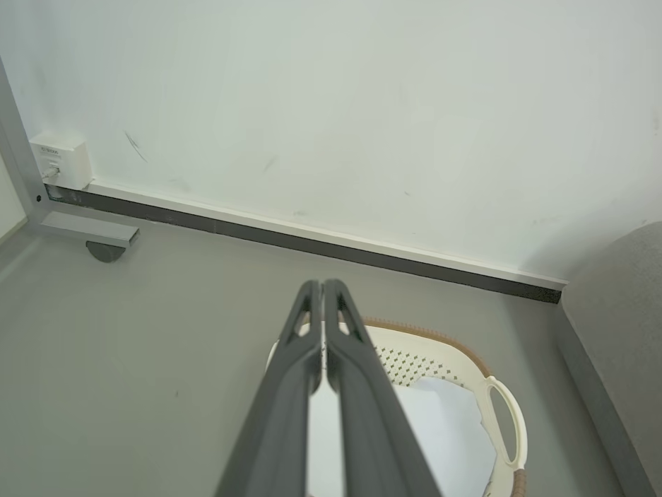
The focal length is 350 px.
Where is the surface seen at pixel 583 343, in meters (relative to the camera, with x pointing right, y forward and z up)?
(0.444, 0.609, -0.167)

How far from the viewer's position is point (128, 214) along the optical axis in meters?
0.748

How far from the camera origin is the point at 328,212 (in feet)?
2.414

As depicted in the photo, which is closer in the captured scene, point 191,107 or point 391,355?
point 391,355

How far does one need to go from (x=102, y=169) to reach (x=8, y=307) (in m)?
0.318

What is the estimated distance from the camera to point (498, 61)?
54.6 centimetres

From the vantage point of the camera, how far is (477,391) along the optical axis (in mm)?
470

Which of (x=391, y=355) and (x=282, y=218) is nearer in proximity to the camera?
(x=391, y=355)

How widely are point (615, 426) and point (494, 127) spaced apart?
0.515 meters

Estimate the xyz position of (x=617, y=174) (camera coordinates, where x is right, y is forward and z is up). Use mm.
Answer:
(529, 649, 136)

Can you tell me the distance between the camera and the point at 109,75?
58.2 centimetres

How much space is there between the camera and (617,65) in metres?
0.538

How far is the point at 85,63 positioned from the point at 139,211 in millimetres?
293

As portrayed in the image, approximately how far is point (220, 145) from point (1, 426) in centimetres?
54.6

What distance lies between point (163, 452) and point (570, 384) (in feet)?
2.404

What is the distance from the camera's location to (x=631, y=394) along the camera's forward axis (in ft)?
1.645

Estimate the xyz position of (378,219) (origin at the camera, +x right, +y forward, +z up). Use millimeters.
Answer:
(100, 741, 61)

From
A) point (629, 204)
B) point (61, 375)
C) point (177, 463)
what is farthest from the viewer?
point (629, 204)

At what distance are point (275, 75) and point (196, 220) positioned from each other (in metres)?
0.357

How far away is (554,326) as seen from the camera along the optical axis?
0.704 m

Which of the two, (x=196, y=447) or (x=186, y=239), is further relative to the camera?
(x=186, y=239)

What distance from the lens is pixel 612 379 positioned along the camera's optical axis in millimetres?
537

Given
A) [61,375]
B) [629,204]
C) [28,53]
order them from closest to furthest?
[61,375], [28,53], [629,204]
